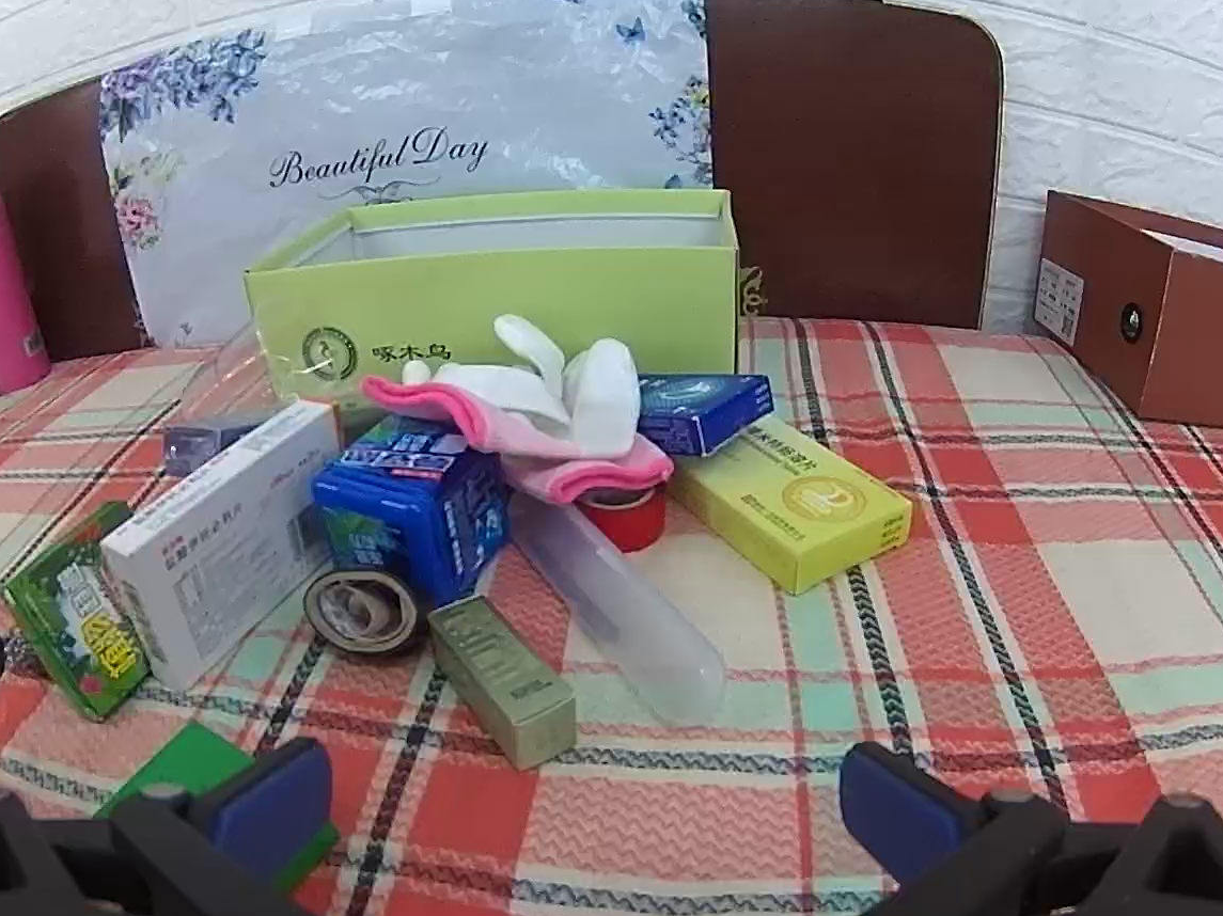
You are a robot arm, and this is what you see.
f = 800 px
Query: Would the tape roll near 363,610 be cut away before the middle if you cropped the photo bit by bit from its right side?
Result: no
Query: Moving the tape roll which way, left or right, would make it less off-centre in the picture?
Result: right
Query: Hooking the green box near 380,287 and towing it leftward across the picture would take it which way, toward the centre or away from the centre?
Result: away from the centre
